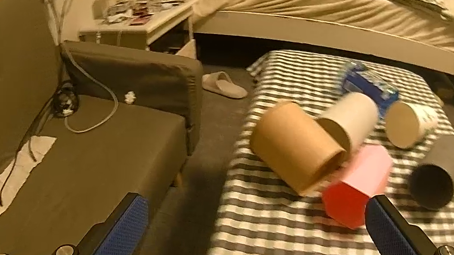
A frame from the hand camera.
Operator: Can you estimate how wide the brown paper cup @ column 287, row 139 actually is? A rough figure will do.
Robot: 0.07m.
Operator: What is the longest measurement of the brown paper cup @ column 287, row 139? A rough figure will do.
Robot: 0.10m.
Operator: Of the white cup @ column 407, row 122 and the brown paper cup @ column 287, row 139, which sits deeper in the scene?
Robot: The white cup.
